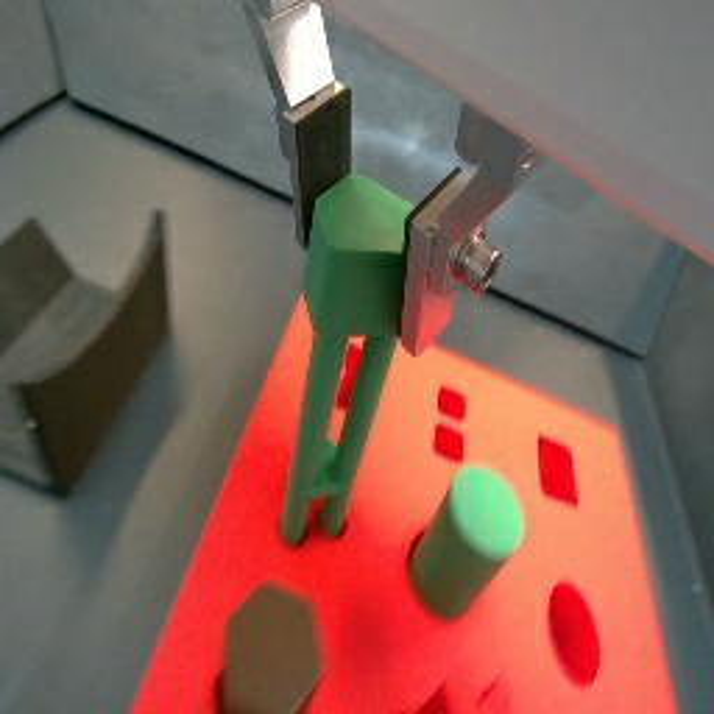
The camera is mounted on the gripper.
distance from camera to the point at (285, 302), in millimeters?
The point at (285, 302) sits 368 mm from the camera.
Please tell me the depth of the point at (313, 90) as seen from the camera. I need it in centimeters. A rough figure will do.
Seen from the camera, the point at (313, 90) lies at a depth of 13 cm.
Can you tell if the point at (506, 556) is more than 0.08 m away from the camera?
yes
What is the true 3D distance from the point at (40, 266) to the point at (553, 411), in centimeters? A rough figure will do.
The straight-line distance between the point at (40, 266) and the point at (553, 411) is 36 cm.
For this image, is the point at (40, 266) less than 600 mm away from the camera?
yes
